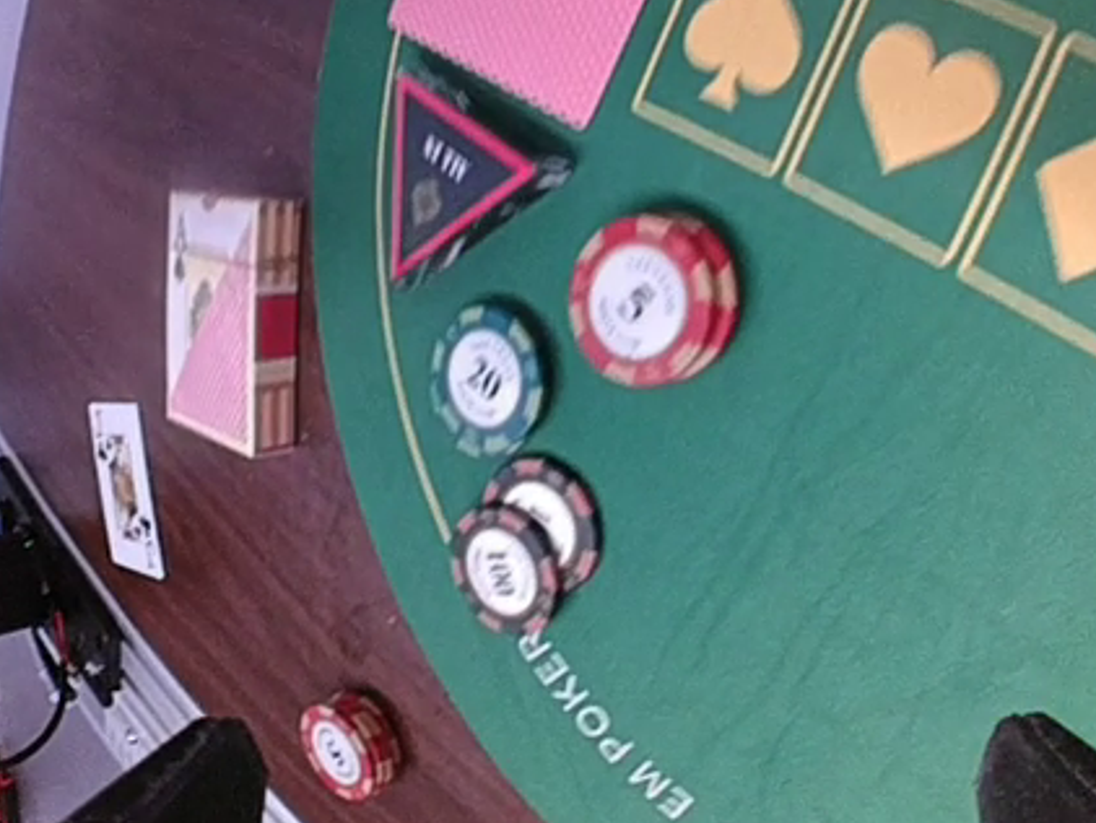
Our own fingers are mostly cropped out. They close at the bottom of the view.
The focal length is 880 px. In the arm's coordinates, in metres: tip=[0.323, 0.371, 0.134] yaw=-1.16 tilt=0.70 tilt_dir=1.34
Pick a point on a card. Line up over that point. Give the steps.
Card: pixel (118, 432)
Spot straight below the gripper: (906, 546)
Error right in the image ≈ -0.380 m
Error up in the image ≈ -0.004 m
Image right, in the arm's axes = (cos(yaw), sin(yaw)) = (cos(-1.16), sin(-1.16)) = (0.399, -0.917)
Image up, in the arm's axes = (-sin(yaw), cos(yaw)) = (0.917, 0.399)
Move = error right × image right + error up × image up = -0.380 × (0.399, -0.917) + (-0.004) × (0.917, 0.399) = (-0.155, 0.347) m
Target = tip + move = (0.323, 0.371) + (-0.155, 0.347) = (0.168, 0.718) m
Length of the move = √((-0.155)² + 0.347²) = 0.380 m
Lined up to begin with (within 0.02 m)? 0.380 ≥ 0.02, so no
